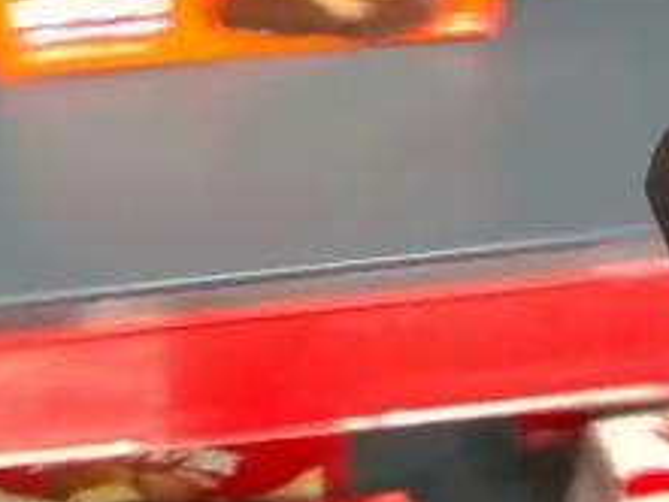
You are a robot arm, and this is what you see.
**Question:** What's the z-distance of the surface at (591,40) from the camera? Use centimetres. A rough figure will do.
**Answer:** 35 cm

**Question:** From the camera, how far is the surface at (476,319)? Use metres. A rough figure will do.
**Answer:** 0.28 m

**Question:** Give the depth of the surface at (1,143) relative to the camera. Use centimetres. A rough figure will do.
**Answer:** 32 cm

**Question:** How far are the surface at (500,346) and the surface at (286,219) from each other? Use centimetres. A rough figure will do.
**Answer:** 7 cm

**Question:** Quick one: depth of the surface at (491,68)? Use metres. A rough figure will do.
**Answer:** 0.34 m

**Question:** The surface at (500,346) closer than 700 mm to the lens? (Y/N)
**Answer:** Y

